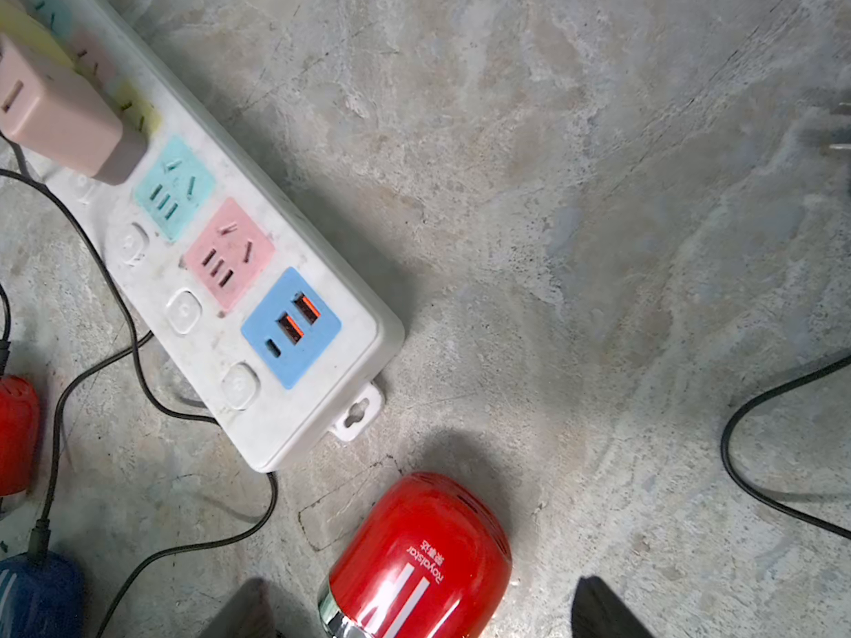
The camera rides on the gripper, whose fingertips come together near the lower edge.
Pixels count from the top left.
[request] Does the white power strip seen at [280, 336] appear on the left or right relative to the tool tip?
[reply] left
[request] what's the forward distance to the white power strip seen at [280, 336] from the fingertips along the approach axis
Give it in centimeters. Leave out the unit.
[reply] 10.2
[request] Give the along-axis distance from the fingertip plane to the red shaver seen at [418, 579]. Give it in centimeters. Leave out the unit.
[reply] 4.8
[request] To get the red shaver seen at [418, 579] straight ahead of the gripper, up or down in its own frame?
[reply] down
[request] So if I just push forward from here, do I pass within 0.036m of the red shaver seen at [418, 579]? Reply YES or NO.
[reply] NO.
